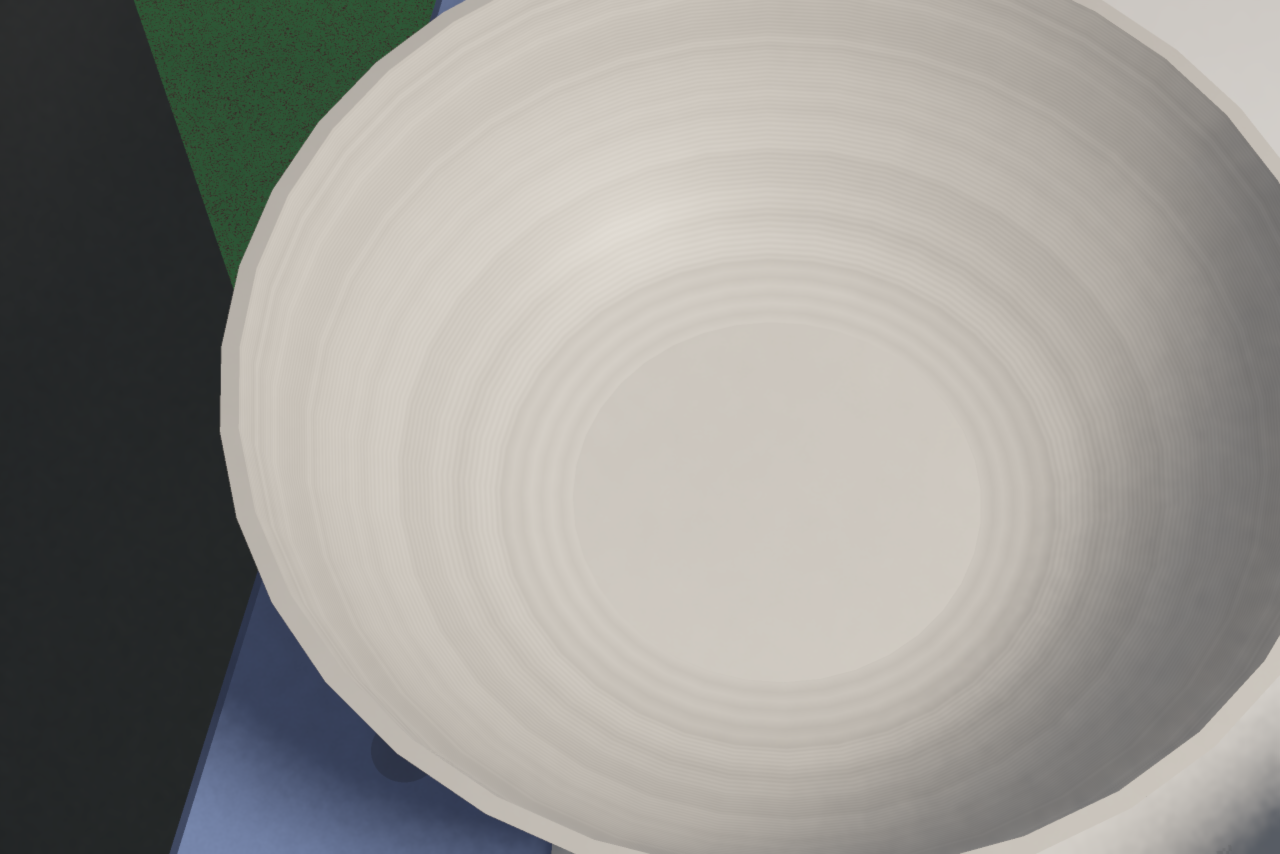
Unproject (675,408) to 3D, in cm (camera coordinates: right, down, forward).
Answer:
(0.7, -0.4, 39.7)

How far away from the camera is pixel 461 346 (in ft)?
1.286

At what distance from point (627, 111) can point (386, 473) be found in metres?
0.088

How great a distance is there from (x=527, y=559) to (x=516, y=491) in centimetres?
1.4

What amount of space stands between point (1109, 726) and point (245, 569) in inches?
30.25

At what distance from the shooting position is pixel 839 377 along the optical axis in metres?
0.400

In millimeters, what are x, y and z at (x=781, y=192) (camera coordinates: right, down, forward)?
(28, -46, 410)

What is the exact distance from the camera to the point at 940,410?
0.396m

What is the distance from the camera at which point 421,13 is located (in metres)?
1.629

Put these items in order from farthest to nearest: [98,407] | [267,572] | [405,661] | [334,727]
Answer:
[98,407], [334,727], [405,661], [267,572]

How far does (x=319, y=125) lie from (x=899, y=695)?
0.143 meters

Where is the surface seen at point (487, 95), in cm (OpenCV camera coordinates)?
(-2.9, -6.2, 39.0)

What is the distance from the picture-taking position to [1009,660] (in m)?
0.365

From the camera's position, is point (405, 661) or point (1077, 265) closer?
point (405, 661)

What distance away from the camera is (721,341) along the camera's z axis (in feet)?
1.328

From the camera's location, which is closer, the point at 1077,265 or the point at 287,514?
the point at 287,514

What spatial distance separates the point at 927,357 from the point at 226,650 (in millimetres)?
705

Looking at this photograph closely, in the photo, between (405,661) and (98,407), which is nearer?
(405,661)

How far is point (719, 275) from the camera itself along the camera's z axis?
41.0cm

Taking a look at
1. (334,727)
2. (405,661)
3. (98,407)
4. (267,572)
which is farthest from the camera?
(98,407)

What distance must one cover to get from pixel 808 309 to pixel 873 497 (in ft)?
0.141

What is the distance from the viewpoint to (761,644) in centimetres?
37.2

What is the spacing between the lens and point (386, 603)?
353 mm
